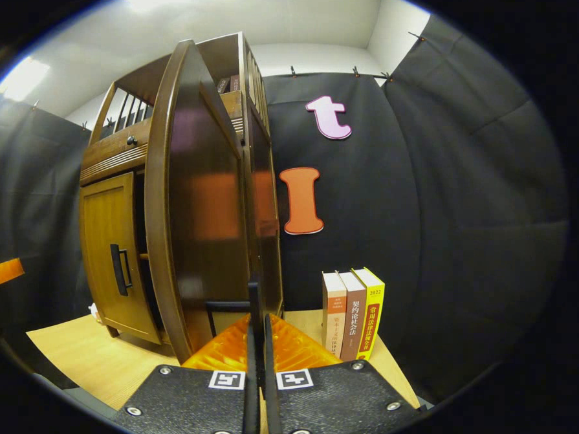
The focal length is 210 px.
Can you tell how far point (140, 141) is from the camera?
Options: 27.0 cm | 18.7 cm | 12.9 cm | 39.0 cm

39.0 cm

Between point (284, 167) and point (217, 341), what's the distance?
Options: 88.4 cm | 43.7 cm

88.4 cm

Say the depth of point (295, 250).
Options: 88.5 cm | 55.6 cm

88.5 cm

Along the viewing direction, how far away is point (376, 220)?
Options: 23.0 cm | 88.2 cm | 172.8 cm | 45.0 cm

88.2 cm

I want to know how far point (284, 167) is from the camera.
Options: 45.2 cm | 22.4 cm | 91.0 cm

91.0 cm

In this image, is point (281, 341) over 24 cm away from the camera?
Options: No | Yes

No

